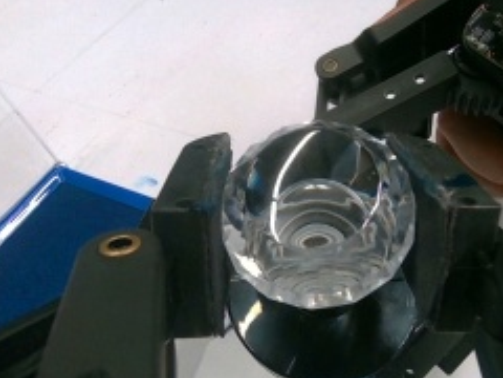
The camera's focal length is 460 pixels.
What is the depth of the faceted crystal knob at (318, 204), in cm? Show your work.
Real span ≈ 3.5 cm
Edges: (318, 122), (318, 307)
Apparent span = 307 - 122 = 185 px
Depth = focal length · real span / apparent span = 460 · 3.5 / 185 = 8.7 cm
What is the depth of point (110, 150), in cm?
28.6
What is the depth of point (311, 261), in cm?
8.3
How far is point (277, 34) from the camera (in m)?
0.39
